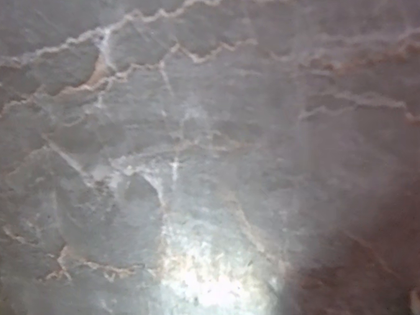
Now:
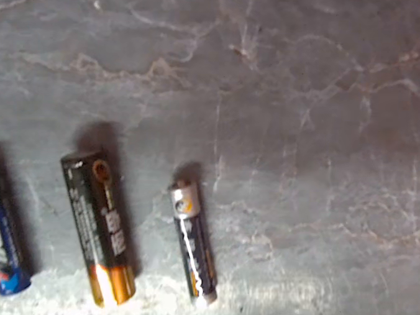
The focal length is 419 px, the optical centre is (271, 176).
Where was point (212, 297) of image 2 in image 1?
out of view
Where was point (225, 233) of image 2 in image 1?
out of view
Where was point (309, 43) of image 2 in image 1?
out of view
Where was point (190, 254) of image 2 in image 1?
out of view
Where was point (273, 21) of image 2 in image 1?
out of view
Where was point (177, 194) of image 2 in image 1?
out of view
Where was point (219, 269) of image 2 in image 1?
out of view
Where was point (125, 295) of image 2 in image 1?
out of view
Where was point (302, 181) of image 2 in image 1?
out of view
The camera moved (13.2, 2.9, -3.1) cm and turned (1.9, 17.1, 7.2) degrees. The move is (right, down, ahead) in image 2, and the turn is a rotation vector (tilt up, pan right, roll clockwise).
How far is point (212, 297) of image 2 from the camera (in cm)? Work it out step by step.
Match in image 1: out of view, so can't triangulate
Depth by eye ≈ 15.1 cm
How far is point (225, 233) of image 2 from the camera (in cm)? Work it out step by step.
Match in image 1: out of view, so can't triangulate
Depth by eye ≈ 15.4 cm
